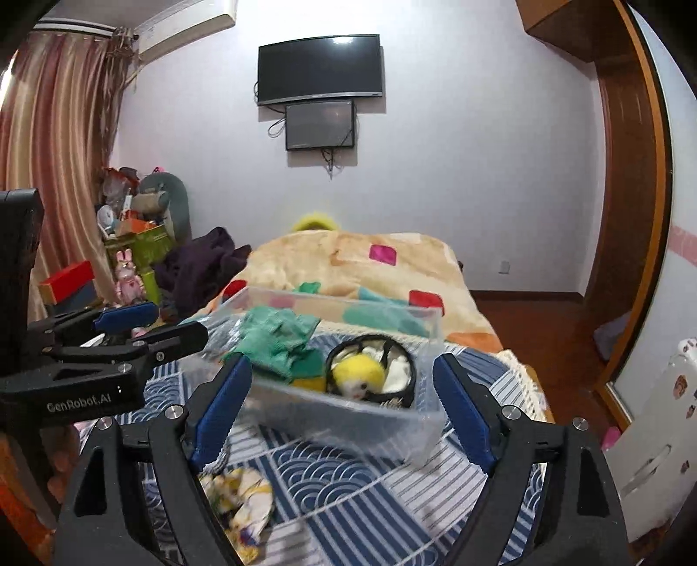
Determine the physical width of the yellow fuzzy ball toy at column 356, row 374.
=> 4.4 cm
